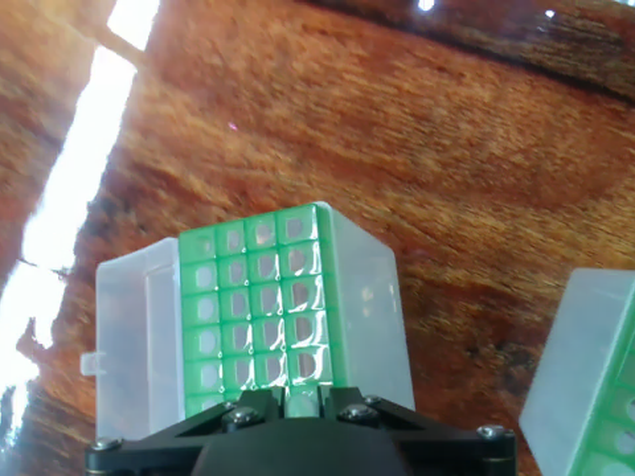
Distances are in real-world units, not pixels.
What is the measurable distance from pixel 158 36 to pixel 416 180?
223 millimetres

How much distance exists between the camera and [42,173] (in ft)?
1.530

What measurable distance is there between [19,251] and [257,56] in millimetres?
241

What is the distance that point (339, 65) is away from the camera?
0.435 m

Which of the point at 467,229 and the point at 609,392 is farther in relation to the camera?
the point at 467,229

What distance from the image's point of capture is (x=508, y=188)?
1.381 ft

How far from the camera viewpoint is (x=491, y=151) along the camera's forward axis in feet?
1.385

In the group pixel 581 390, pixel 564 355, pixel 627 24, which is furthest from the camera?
pixel 627 24

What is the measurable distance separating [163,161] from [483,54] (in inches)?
9.71

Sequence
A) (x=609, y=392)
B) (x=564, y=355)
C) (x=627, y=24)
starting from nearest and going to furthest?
(x=609, y=392) → (x=564, y=355) → (x=627, y=24)

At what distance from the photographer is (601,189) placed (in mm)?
413

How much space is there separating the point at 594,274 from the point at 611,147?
10.3cm

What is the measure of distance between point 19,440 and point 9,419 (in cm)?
1.8

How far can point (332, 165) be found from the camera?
43.7 cm

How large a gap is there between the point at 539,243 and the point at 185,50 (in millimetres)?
294

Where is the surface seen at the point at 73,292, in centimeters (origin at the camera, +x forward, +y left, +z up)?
(46.5, 19.0, -4.3)

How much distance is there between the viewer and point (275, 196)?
1.452ft

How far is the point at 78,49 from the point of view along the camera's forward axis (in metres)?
0.460

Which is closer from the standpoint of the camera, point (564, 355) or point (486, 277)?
point (564, 355)

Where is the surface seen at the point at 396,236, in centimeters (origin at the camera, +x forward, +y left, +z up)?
(43.2, -5.7, 0.1)

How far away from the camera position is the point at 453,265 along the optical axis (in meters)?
0.426

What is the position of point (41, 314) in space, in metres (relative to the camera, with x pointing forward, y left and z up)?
(0.469, 0.216, -0.060)

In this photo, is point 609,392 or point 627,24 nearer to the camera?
point 609,392
